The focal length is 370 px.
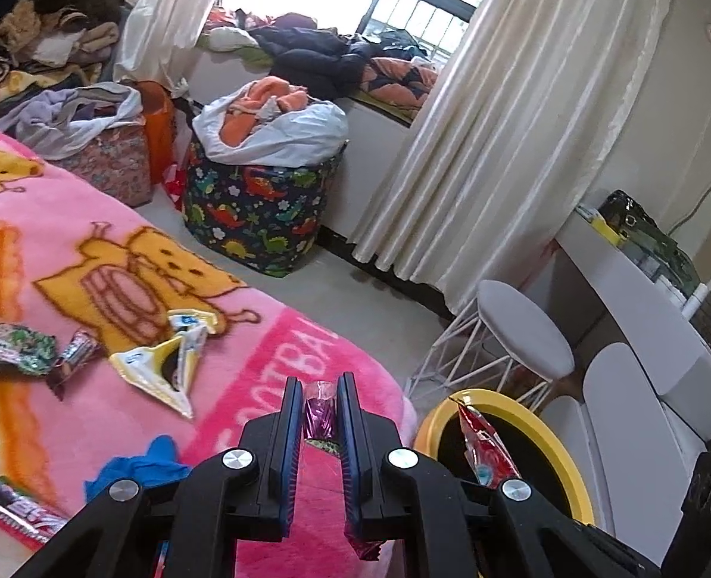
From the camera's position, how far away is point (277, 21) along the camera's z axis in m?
1.37

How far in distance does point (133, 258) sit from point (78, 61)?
1.46m

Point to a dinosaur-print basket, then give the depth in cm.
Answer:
(256, 204), 109.8 cm

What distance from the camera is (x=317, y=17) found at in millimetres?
1537

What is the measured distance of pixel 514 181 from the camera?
1226 millimetres

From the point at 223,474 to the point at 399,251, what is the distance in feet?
4.54

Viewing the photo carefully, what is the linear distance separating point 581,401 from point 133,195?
63.68 inches

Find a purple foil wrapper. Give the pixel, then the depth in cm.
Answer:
(319, 421), 11.2 cm

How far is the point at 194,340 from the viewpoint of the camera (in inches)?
11.07

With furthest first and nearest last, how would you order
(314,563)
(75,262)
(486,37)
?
(486,37) > (75,262) > (314,563)

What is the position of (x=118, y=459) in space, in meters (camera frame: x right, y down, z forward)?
(-0.150, 0.109, 0.181)

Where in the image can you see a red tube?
[18,510]

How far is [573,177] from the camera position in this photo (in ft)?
3.76

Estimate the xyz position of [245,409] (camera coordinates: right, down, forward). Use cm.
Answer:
(-8.8, 9.7, 27.6)

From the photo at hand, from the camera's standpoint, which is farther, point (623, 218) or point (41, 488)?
point (623, 218)

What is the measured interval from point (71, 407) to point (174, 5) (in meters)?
1.62

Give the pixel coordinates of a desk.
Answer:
(632, 281)

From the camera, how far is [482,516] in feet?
0.21

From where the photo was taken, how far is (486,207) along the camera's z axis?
4.276 ft

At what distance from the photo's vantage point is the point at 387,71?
126.7cm

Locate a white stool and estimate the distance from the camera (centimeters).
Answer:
(524, 335), 83.5 centimeters

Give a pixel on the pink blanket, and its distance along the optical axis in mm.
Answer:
[78,281], 262 mm

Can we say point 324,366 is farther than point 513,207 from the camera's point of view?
No
